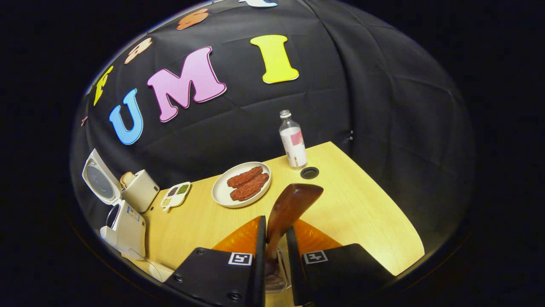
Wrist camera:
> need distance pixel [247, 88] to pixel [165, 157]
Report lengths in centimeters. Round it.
57
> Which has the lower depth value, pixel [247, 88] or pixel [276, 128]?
pixel [247, 88]
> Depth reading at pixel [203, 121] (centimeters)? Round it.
53
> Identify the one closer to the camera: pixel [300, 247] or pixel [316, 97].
pixel [300, 247]
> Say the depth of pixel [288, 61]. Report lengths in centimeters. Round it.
48
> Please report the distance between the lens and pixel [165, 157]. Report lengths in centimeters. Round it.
56
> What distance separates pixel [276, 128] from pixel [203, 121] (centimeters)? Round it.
33
